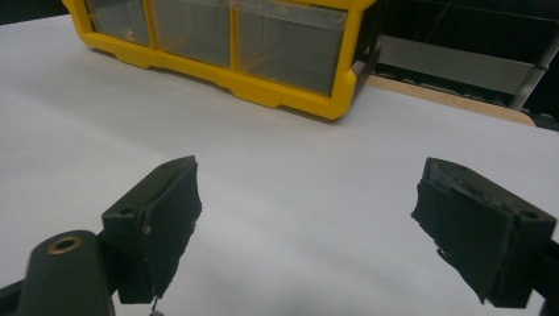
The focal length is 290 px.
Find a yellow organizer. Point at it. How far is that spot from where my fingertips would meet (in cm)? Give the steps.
Where the fingertips would meet: pixel (301, 174), depth ≈ 11.2 cm
Yellow organizer: pixel (286, 52), depth ≈ 28.4 cm
Ahead = object depth - fingertip depth = 28.4 - 11.2 = 17.2 cm
Right of the fingertips ≈ -0.1 cm
Down from the fingertips ≈ -11.2 cm
Total distance = √(ahead² + right² + down²) = √(17.2² + (-0.1)² + (-11.2)²) = 20.5 cm
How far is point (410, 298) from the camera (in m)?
0.158
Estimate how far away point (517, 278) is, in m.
0.064
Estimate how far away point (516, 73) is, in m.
1.329
